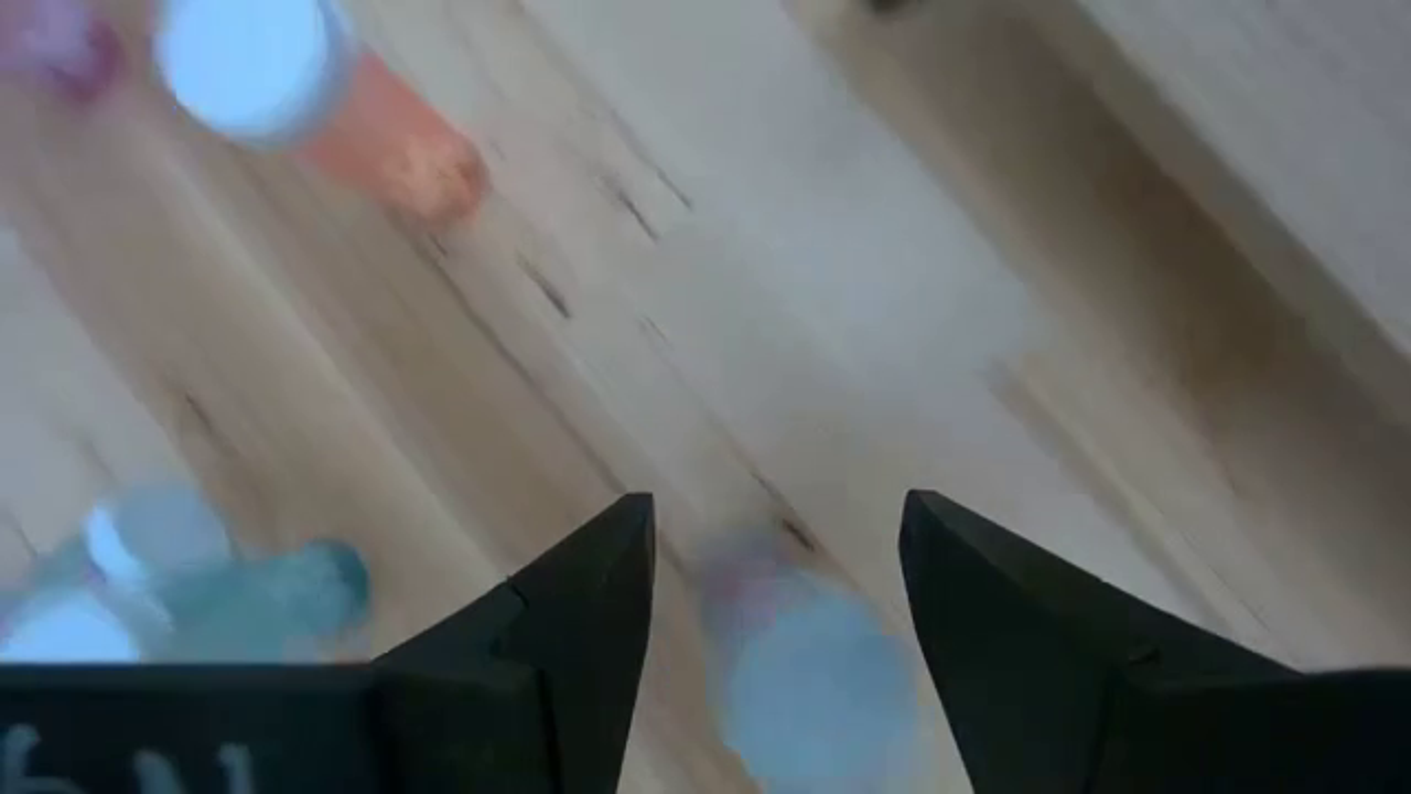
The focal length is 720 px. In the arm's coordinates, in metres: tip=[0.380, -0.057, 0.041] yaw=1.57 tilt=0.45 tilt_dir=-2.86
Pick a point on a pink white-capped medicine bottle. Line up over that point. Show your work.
Pink white-capped medicine bottle: pixel (768, 592)
Going straight down, the gripper lands at: (791, 500)
Offset right in the image ≈ -0.005 m
Offset up in the image ≈ -0.020 m
Image right, in the arm's axes = (cos(yaw), sin(yaw)) = (cos(1.57), sin(1.57)) = (0.001, 1.000)
Image up, in the arm's axes = (-sin(yaw), cos(yaw)) = (-1.000, 0.001)
Move = offset right × image right + offset up × image up = -0.005 × (0.001, 1.000) + (-0.020) × (-1.000, 0.001) = (0.020, -0.005) m
Target = tip + move = (0.380, -0.057) + (0.020, -0.005) = (0.400, -0.062) m
Length of the move = √(0.020² + (-0.005)²) = 0.021 m
Lined up before the move (within 0.02 m)? 0.021 ≥ 0.02, so no
